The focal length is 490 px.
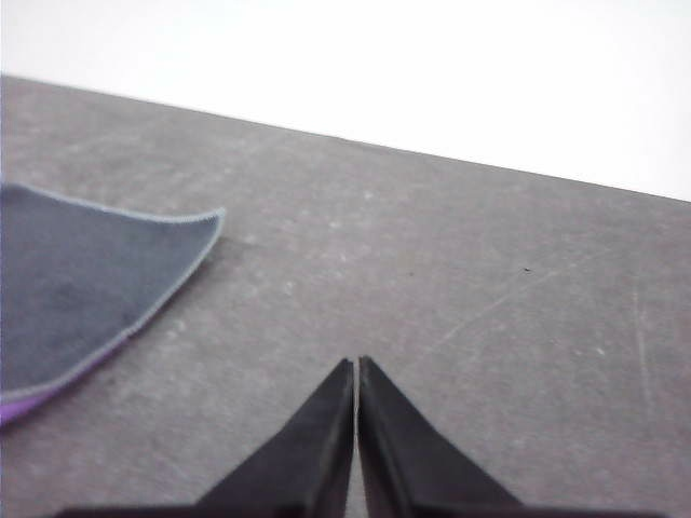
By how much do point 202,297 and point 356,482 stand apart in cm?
18.1

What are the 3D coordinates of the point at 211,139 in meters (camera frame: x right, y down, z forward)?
(-0.193, -0.159, 0.658)

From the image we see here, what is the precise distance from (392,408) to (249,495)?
35 mm

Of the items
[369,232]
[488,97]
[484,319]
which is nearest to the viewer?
[484,319]

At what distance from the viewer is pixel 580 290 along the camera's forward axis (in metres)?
0.430

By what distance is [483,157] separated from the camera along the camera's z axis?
706 millimetres

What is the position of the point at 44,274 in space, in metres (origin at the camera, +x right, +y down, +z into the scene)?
(-0.228, 0.013, 0.361)

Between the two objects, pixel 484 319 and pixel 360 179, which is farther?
pixel 360 179

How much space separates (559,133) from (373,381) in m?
0.653

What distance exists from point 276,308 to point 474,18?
484 mm

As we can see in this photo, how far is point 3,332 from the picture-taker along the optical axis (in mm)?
304

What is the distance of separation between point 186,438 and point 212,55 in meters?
0.624

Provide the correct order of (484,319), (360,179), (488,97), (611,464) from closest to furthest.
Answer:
(611,464) → (484,319) → (360,179) → (488,97)

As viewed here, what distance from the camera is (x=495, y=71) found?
651mm

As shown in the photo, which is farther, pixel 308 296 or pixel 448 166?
pixel 448 166

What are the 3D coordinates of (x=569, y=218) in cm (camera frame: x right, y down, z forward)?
(24.9, -4.5, 56.8)

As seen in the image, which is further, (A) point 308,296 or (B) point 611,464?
(A) point 308,296

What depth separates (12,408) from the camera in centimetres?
23.7

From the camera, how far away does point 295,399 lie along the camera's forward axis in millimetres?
287

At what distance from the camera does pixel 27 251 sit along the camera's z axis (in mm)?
384

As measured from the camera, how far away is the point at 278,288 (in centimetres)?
38.1

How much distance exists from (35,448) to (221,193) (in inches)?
12.64

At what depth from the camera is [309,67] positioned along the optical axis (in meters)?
0.702
